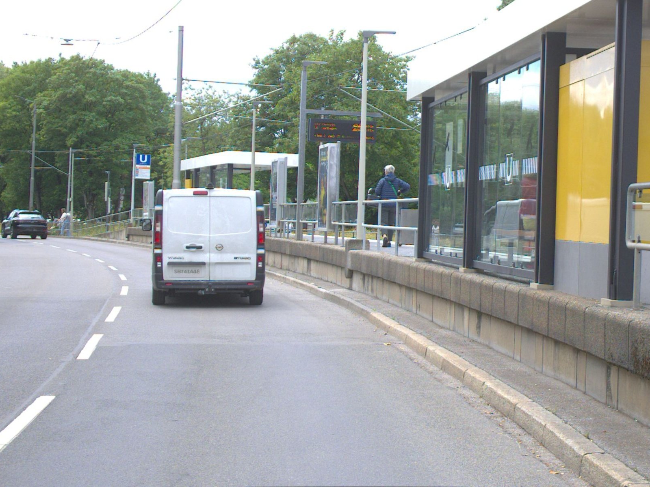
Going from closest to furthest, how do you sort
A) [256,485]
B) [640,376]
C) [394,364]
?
[256,485], [640,376], [394,364]

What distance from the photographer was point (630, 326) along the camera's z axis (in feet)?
31.0

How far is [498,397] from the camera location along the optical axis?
1141cm

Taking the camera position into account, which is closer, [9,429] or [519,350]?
[9,429]

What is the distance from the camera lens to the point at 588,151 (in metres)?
11.7

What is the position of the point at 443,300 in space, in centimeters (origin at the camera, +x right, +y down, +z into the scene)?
(155, 73, 1814)

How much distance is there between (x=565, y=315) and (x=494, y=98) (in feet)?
17.3

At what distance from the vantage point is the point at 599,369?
1055 cm

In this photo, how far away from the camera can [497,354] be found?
14176 millimetres

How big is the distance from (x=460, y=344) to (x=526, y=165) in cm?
226

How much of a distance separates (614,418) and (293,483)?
8.69ft

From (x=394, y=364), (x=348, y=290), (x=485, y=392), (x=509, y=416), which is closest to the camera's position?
(x=509, y=416)

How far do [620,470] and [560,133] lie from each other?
209 inches

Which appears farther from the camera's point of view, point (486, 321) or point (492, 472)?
point (486, 321)

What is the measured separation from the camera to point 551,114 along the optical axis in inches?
500

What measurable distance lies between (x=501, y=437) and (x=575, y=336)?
141 cm

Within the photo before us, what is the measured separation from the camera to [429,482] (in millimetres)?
8248

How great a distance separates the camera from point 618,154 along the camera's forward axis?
10.8 metres

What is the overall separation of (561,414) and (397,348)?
21.8 ft

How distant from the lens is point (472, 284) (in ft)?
51.3

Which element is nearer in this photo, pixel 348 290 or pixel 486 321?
pixel 486 321

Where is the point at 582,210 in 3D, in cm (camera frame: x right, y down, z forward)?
(223, -28, 1205)

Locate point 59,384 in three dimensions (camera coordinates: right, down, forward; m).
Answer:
(-2.40, 1.27, 12.66)
